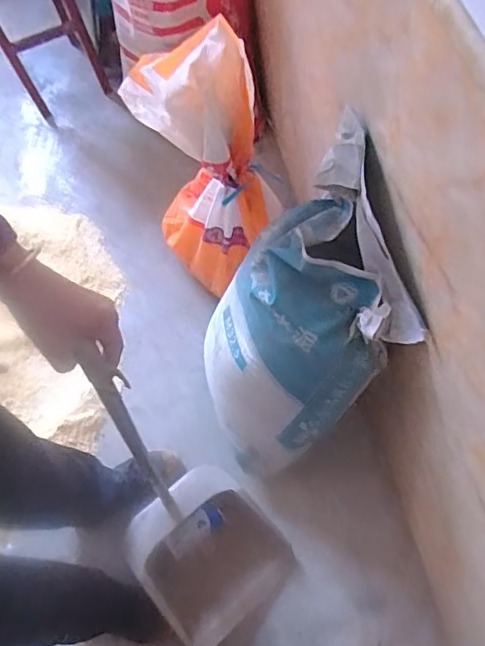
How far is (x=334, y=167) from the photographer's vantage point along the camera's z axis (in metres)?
0.832

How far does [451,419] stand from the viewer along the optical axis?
29.28 inches

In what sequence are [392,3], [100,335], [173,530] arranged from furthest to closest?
[173,530]
[392,3]
[100,335]

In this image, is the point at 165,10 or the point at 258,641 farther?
the point at 165,10

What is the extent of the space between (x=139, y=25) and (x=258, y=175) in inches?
21.23

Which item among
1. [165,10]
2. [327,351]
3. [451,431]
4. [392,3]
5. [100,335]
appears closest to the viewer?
[100,335]

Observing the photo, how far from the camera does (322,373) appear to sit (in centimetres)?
89.9

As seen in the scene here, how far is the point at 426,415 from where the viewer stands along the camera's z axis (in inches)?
34.30

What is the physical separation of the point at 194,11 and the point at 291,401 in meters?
0.983

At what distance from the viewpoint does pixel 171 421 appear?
4.359 feet

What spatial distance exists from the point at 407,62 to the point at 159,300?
97.1cm

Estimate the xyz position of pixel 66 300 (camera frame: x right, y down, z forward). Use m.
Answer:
(-0.157, -0.020, 0.513)

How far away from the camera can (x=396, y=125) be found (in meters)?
0.703

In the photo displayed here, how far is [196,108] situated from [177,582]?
86.0cm

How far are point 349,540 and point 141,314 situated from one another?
764 millimetres

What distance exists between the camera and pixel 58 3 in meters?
1.627

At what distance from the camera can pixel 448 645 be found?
0.984 m

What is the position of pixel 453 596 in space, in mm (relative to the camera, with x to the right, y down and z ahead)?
(401, 519, 982)

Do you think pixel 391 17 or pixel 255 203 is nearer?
pixel 391 17

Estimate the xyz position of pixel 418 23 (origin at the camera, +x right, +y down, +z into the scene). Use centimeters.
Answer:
(18.3, -30.9, 55.3)

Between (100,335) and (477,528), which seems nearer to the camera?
(100,335)

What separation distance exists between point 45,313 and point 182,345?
0.909 m

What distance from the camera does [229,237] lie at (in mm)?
1249
